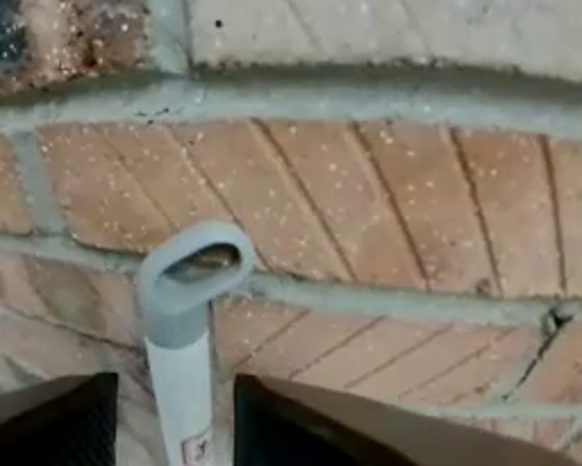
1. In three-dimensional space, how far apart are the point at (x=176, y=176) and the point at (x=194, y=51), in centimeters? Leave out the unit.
3.5
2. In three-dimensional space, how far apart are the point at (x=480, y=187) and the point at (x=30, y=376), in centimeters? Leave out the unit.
29.5
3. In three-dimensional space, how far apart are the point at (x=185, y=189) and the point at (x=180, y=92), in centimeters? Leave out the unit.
2.8
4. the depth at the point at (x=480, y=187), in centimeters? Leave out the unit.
8.5
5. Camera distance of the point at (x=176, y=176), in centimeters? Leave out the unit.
9.1
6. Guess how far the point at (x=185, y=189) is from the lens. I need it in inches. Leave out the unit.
3.7
